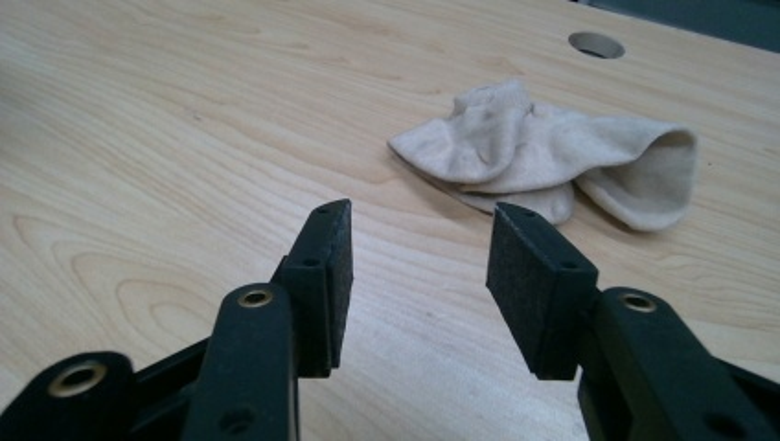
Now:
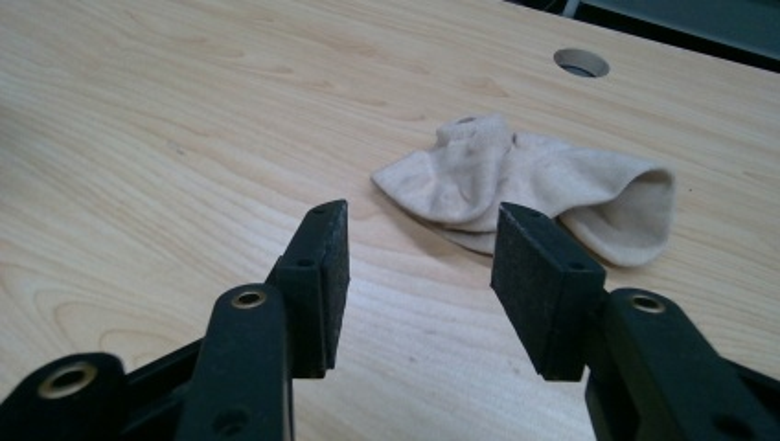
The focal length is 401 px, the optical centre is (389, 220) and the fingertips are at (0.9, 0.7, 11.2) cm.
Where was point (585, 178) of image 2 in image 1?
[604, 142]
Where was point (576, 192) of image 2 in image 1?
[596, 154]
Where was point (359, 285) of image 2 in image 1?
[376, 244]
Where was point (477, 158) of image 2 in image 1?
[496, 120]
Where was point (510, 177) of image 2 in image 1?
[528, 142]
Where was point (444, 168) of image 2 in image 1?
[461, 133]
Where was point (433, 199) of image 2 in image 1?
[451, 162]
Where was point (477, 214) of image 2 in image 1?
[496, 173]
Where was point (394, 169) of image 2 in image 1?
[411, 135]
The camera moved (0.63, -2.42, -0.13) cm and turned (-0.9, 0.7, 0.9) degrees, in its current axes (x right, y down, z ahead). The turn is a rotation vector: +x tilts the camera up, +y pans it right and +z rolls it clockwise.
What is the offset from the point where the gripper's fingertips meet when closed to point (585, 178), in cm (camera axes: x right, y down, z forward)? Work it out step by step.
In image 1: (604, 142)
Lens distortion: small
Without the rotation = (604, 142) rotated by (0.9, -0.7, -0.9) degrees = (597, 133)
Shift in y = 133 - 178 = -45 px
Pixels from centre = 133 - 220 = -87 px
Depth = (focal length * move down - pixels from centre * move ahead) / shift = (401 * (-2.42) - (-87) * (-0.13)) / (-45) = (-970.42 - 11.31) / (-45) = -981.73 / (-45) = 21.8 cm
Right of the camera = (x - centre x) * depth / focal length = (585 - 389) * 21.8 / 401 = 10.7 cm
Down from the camera = (y - centre y) * depth / focal length = (178 - 220) * 21.8 / 401 = -2.3 cm
Offset = (right, down, depth) - fingertips = (10.7, -2.3, 21.8) - (0.9, 0.7, 11.2) = (9.8, -3.0, 10.6) cm
Between the fingers? no
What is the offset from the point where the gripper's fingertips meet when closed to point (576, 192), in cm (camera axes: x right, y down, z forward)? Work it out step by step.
In image 1: (596, 154)
Lens distortion: small
Without the rotation = (596, 154) rotated by (0.9, -0.7, -0.9) degrees = (589, 145)
Shift in y = 145 - 192 = -47 px
Pixels from centre = 145 - 220 = -75 px
Depth = (focal length * move down - pixels from centre * move ahead) / shift = (401 * (-2.42) - (-75) * (-0.13)) / (-47) = (-970.42 - 9.75) / (-47) = -980.17 / (-47) = 20.9 cm
Right of the camera = (x - centre x) * depth / focal length = (576 - 389) * 20.9 / 401 = 9.7 cm
Down from the camera = (y - centre y) * depth / focal length = (192 - 220) * 20.9 / 401 = -1.5 cm
Offset = (right, down, depth) - fingertips = (9.7, -1.5, 20.9) - (0.9, 0.7, 11.2) = (8.8, -2.2, 9.7) cm
Between the fingers? no
